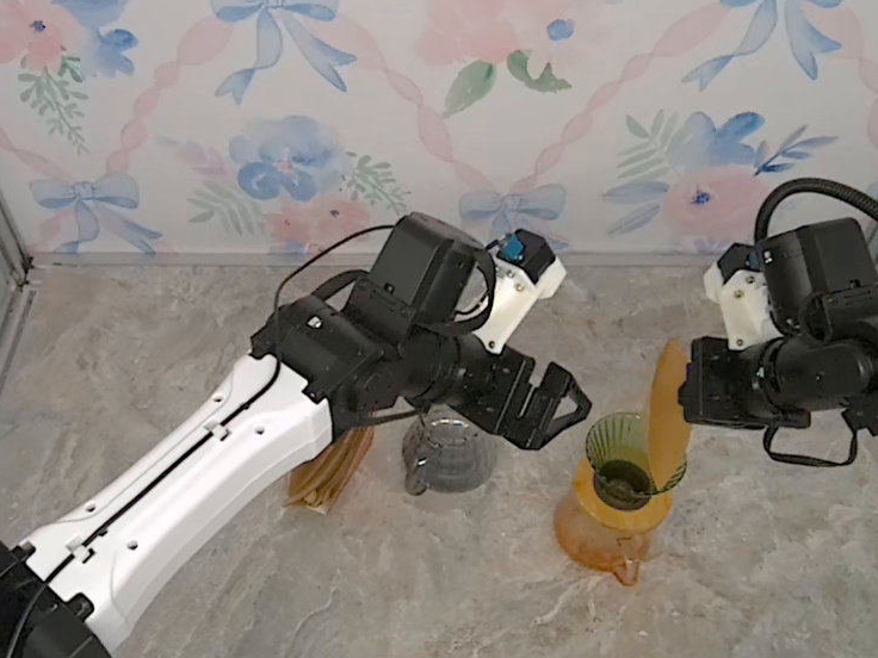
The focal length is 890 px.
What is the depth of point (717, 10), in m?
1.012
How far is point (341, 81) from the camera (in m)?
1.076
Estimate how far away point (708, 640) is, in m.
0.905
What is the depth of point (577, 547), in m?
0.964
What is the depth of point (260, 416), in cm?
51.4
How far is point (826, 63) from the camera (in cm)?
106.0
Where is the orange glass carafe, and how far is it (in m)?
(603, 538), 0.882 m
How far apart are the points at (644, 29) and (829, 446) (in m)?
0.536
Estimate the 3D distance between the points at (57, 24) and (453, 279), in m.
0.674
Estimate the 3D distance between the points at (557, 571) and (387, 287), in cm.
49.2
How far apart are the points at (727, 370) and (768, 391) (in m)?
0.051
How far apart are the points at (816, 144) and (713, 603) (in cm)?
60.7
